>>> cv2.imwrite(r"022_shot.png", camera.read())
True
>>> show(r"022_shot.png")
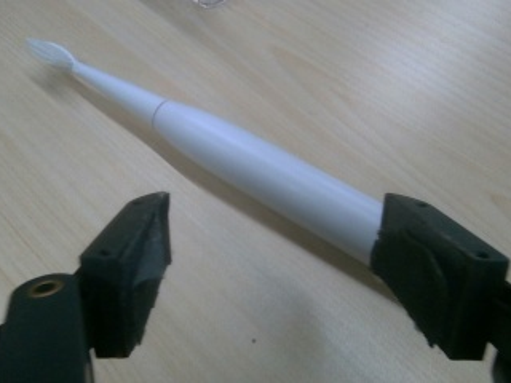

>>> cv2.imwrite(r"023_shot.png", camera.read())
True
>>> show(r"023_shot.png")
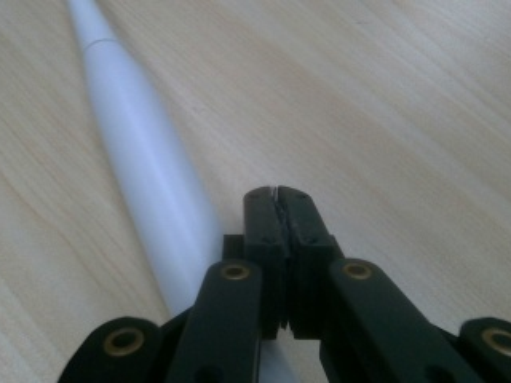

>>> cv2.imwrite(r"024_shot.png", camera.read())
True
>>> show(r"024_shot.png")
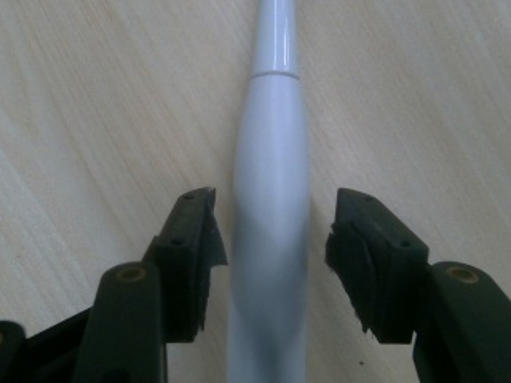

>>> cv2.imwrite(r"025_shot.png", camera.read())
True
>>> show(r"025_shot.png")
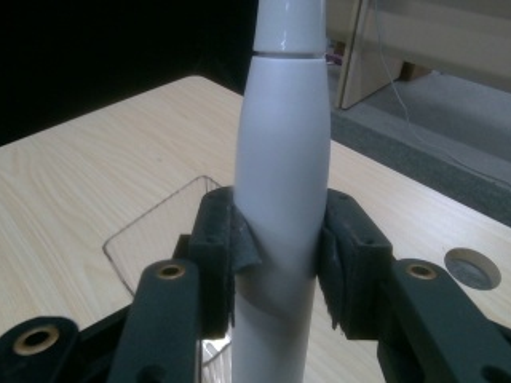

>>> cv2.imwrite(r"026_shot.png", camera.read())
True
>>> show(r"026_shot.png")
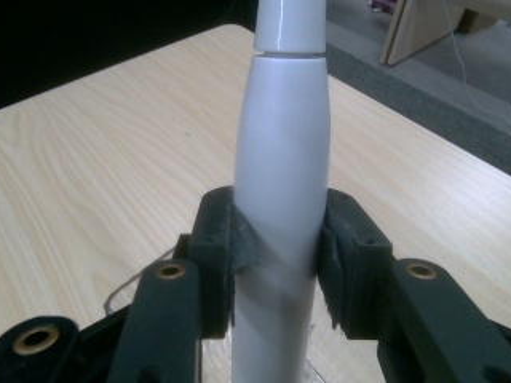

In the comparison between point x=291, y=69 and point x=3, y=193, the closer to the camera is point x=291, y=69.
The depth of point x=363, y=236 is 7.7 cm.
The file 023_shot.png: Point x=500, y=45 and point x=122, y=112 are 17.6 cm apart.
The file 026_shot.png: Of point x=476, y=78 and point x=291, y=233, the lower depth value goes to point x=291, y=233.
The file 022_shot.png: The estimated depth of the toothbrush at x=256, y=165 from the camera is 15.3 cm.
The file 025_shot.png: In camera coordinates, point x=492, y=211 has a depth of 137.0 cm.
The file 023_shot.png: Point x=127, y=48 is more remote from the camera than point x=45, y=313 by 3.7 cm.
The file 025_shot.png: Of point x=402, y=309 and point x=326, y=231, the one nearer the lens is point x=402, y=309.
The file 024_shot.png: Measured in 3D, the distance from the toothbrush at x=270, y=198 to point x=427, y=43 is 9.5 cm.
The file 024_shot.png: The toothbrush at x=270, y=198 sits 9.4 cm from the camera.
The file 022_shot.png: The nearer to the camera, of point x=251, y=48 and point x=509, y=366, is point x=509, y=366.
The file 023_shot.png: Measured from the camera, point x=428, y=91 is 15.6 cm away.
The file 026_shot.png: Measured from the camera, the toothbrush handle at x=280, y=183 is 8.3 cm away.
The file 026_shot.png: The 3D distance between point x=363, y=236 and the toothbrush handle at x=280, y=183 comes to 2.2 cm.
